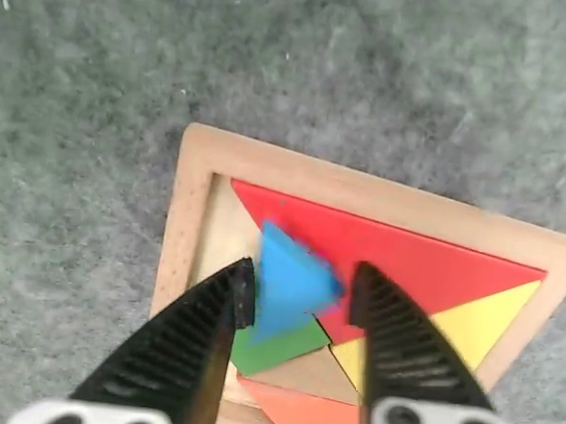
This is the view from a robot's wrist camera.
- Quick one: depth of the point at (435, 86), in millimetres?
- 112 millimetres.
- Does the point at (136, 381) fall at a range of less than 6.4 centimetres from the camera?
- No.
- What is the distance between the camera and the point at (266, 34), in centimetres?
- 10.9 centimetres.
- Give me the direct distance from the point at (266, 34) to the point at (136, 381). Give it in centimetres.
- 8.5 centimetres.
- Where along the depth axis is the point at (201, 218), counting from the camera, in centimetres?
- 12.8 centimetres.
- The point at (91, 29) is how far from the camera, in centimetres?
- 11.2 centimetres.
